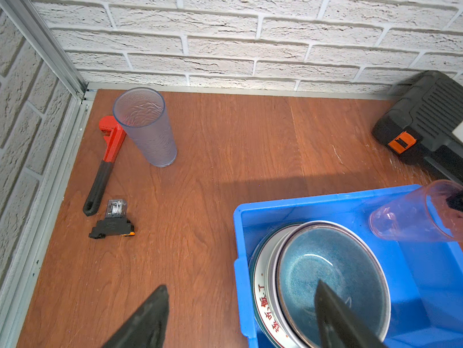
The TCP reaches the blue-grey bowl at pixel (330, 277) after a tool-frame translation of 13.8 centimetres to the right, 17.0 centimetres down and 14.4 centimetres forward.
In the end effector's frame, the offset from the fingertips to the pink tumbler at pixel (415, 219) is 27.2 centimetres to the right, 9.9 centimetres down and 18.3 centimetres forward.
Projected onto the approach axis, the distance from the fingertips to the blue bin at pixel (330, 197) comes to 22.8 centimetres.
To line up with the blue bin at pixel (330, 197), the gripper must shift right.
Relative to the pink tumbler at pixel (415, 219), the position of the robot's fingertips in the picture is lower.
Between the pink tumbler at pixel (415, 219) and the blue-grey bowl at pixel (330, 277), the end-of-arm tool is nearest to the blue-grey bowl.
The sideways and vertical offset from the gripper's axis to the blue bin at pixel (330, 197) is 15.6 centimetres to the right and 8.8 centimetres down.
